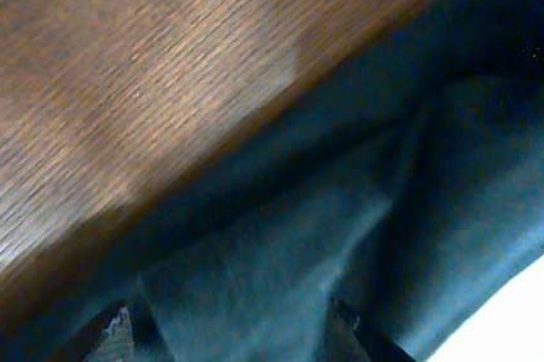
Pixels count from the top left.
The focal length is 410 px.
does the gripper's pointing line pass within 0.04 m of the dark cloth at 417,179 No
